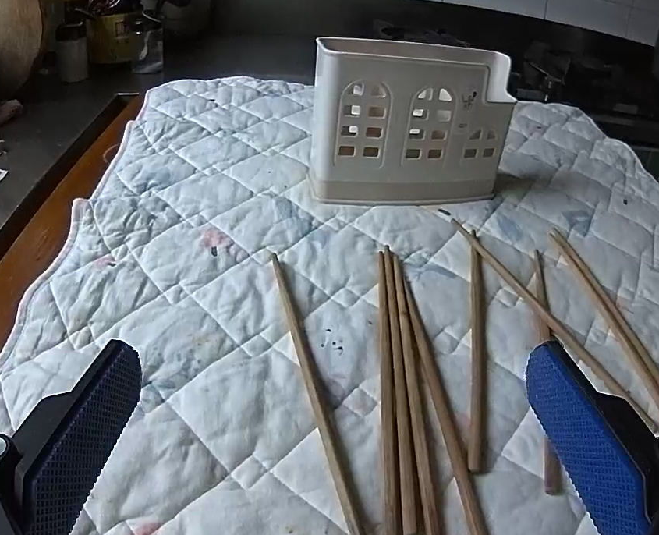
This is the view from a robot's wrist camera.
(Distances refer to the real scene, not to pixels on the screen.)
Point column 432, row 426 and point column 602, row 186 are 17 in apart.
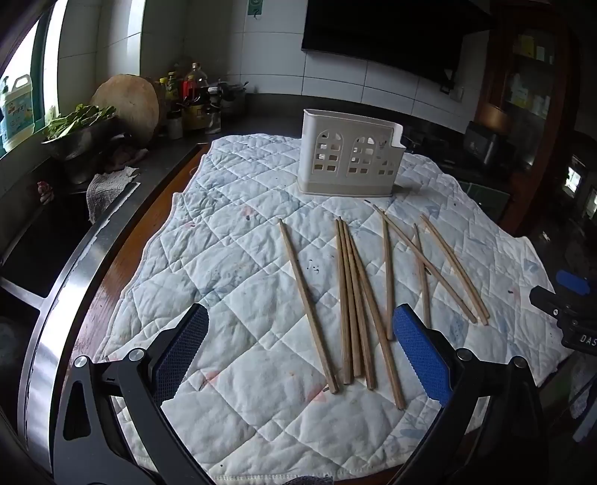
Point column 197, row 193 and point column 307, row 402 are 14 in apart.
